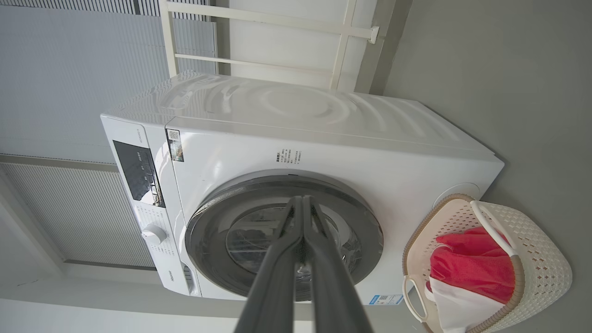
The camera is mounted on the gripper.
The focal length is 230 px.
depth of the point at (329, 44) approx. 121.0 cm
camera to the point at (345, 127) distance pls approx. 50.1 cm
Give me the range from the camera to the point at (513, 14). approx. 47.2 cm
Find the distance between the point at (69, 141) and the camera. approx. 141.1 cm
So how far away from us is the point at (84, 220) in this picture? approx. 168.1 cm
Give me the direct distance from the point at (329, 44) to the point at (407, 41). approx. 41.8 cm
